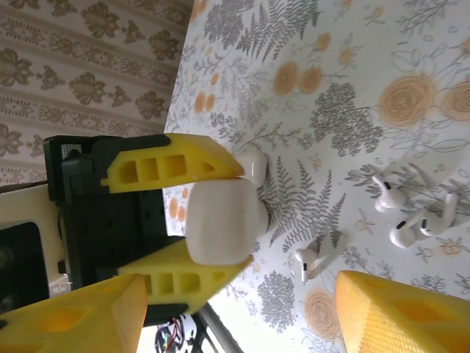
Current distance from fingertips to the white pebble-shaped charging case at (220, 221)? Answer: Approximately 3.1 centimetres.
